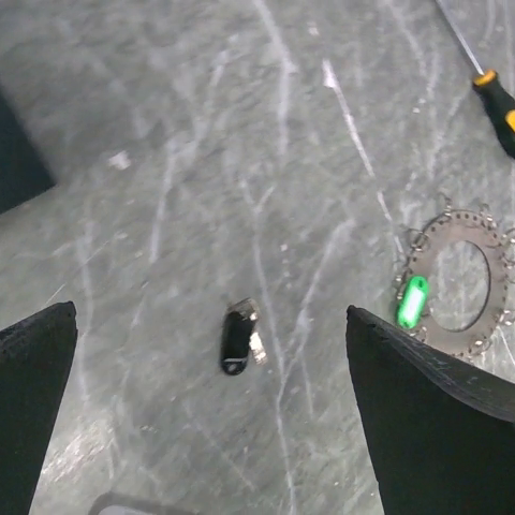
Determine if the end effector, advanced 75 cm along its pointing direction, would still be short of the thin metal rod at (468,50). No
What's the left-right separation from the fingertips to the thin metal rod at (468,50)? 22.0 cm to the right
